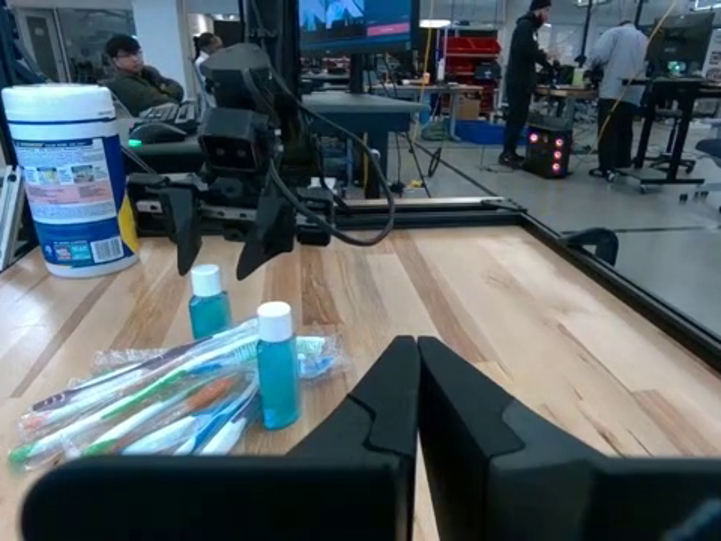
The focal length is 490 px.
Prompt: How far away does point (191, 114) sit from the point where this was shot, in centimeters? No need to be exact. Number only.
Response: 135

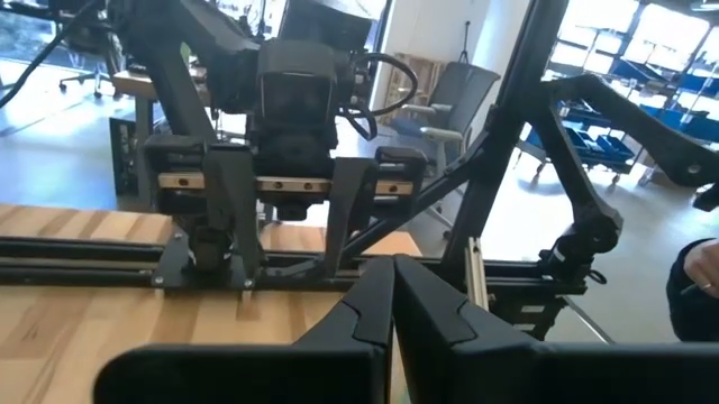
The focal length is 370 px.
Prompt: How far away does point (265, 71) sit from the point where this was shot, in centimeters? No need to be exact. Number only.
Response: 22

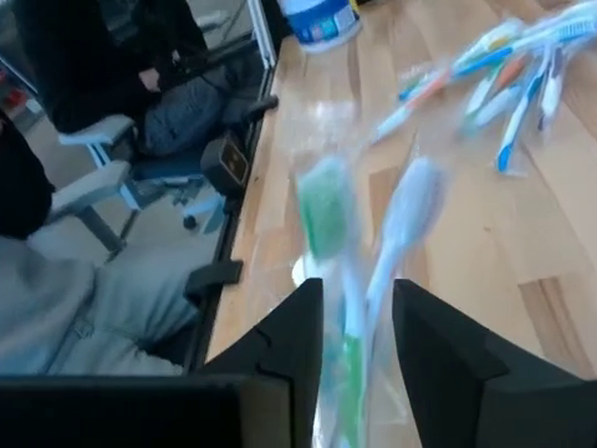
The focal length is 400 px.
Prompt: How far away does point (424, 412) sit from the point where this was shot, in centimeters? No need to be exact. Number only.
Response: 8

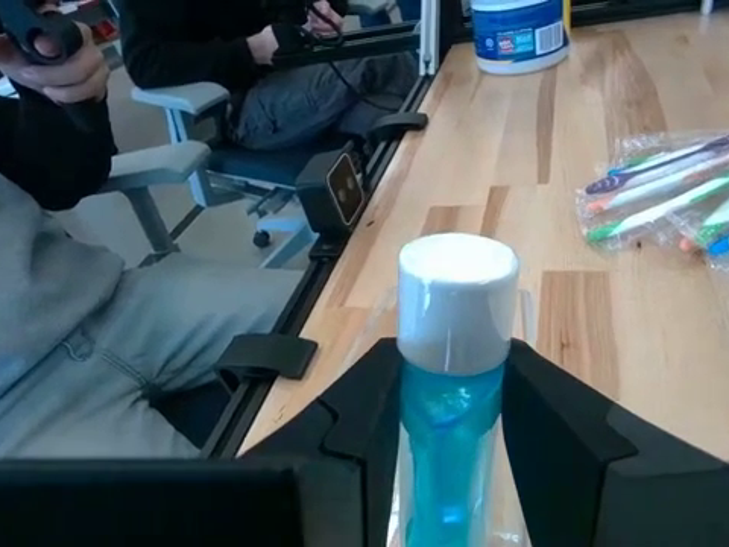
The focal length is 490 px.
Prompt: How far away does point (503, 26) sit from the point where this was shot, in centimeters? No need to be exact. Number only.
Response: 52

